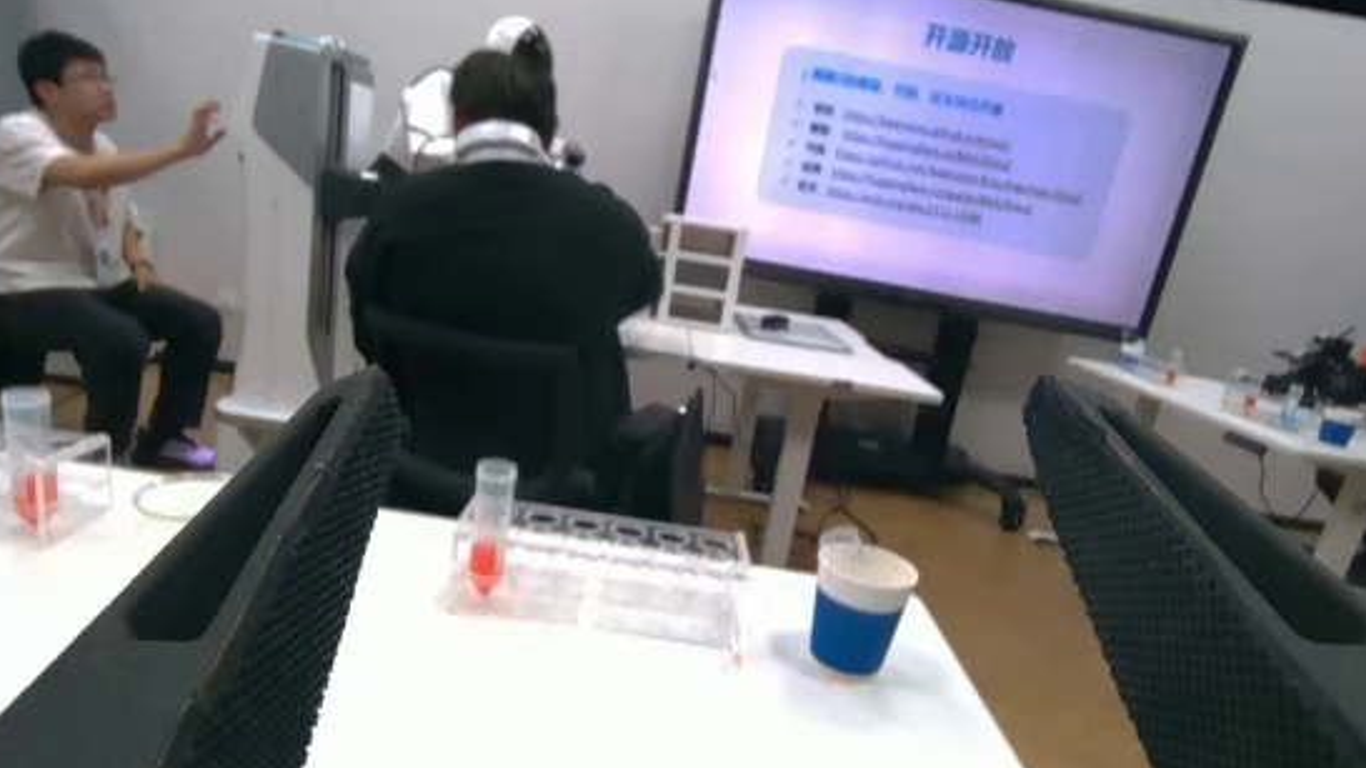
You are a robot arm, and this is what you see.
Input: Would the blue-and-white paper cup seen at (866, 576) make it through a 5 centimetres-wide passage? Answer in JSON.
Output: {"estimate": false}
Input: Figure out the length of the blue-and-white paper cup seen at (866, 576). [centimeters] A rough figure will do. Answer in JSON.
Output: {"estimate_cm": 10}
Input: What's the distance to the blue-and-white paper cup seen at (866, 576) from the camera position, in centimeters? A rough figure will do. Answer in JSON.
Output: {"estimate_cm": 65}
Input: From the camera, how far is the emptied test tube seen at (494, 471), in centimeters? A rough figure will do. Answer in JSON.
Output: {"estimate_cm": 64}
